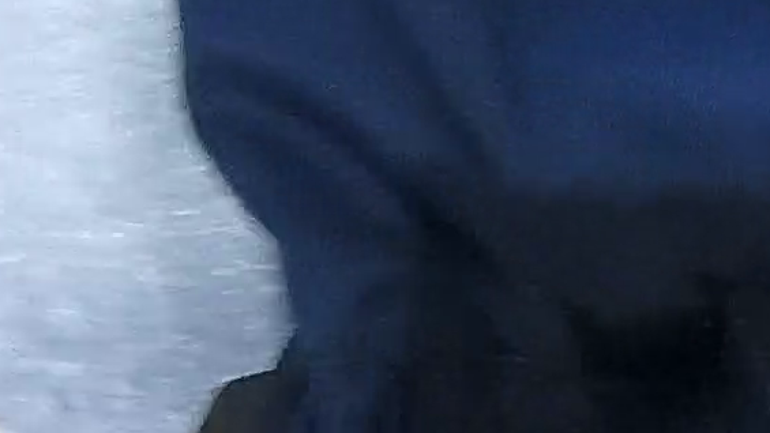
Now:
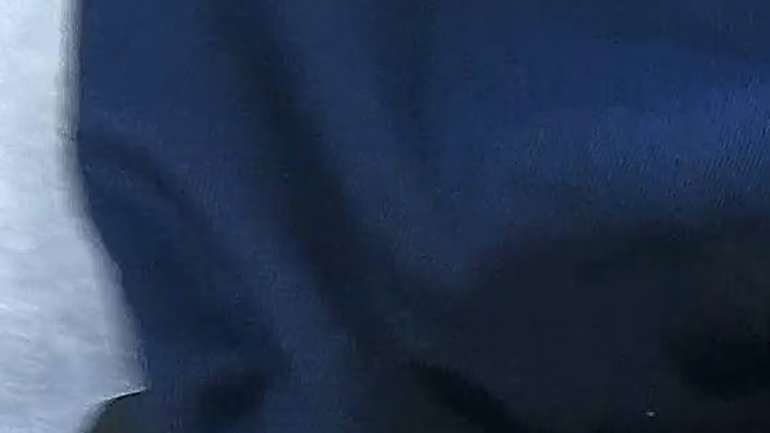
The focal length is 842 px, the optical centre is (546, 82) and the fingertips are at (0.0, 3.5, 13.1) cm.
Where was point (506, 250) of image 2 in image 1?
[605, 179]
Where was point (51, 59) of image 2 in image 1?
out of view
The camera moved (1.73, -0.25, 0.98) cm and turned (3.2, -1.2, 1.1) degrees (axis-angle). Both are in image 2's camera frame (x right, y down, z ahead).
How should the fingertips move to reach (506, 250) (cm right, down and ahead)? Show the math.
Same point in image 1: (605, 179)
Lens distortion: small
With the camera's turn undone = (605, 179) rotated by (-3.2, 1.2, -1.1) degrees = (626, 226)
Shift in x = 626 - 506 = 120 px
Pixels from centre = 626 - 546 = 80 px
Depth = (focal length * move right - pixels from centre * move ahead) / shift = (842 * 1.73 - 80 * 0.98) / 120 = (1456.66 - 78.4) / 120 = 1378.26 / 120 = 11.5 cm
Right of the camera = (x - centre x) * depth / focal length = (506 - 546) * 11.5 / 842 = -0.5 cm
Down from the camera = (y - centre y) * depth / focal length = (250 - 82) * 11.5 / 842 = 2.3 cm
From the fingertips = (right, down, depth) - fingertips = (-0.5, 2.3, 11.5) - (0.0, 3.5, 13.1) = (-0.5, -1.2, -1.6) cm
If I closed now, would that point be between the fingertips? maybe
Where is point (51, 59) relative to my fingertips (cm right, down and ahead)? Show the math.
Same point in image 1: out of view, so can't triangulate
Depth ~ 13.7 cm
Right of the camera ~ -9.2 cm
Down from the camera ~ -0.4 cm
From the fingertips = (right, down, depth) - fingertips = (-9.2, -0.4, 13.7) - (0.0, 3.5, 13.1) = (-9.2, -3.9, 0.6) cm
If I closed now, would that point be between the fingertips? no
